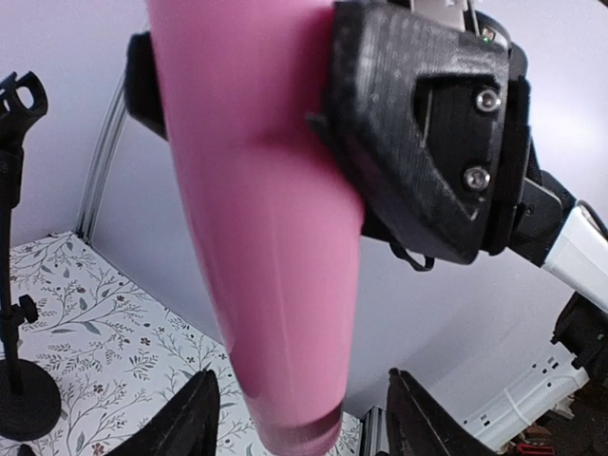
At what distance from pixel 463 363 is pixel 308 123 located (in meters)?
0.63

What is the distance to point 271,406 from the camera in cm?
7.5

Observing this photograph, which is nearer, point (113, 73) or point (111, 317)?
point (111, 317)

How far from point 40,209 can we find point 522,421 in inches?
32.66

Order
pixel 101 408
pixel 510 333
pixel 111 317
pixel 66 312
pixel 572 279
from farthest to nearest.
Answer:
pixel 510 333, pixel 111 317, pixel 66 312, pixel 101 408, pixel 572 279

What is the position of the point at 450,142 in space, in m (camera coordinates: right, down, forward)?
(0.038, -0.021, 0.075)

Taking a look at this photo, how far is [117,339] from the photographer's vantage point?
16.60 inches

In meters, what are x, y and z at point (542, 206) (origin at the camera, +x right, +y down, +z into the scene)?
(0.140, -0.010, 0.152)

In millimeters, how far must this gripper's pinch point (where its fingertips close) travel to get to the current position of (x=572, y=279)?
238

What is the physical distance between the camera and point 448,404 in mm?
534

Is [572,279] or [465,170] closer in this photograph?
[465,170]

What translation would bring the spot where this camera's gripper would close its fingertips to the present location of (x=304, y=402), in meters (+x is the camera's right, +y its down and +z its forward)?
(0.001, -0.006, -0.019)

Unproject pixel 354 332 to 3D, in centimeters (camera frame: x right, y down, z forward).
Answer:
(9.5, 19.3, 54.4)

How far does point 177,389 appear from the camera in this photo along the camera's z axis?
40.4 centimetres

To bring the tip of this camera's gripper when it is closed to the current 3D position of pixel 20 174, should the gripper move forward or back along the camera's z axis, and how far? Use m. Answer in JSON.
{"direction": "forward", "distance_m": 0.075}

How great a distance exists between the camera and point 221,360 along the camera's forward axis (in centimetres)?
50.7

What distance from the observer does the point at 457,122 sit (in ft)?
0.24

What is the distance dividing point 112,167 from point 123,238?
0.15 meters

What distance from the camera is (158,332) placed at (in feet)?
1.59

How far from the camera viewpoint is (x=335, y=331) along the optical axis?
0.07 metres

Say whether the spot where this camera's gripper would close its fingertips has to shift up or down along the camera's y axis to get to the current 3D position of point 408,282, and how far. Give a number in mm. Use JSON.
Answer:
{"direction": "down", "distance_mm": 45}

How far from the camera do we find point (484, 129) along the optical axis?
72 millimetres

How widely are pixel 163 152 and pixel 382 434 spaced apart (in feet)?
2.17

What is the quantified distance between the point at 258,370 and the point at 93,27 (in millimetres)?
599

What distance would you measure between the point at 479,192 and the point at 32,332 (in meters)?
0.52

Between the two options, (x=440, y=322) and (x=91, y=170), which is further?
(x=91, y=170)

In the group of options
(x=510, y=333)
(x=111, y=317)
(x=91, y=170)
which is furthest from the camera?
(x=91, y=170)
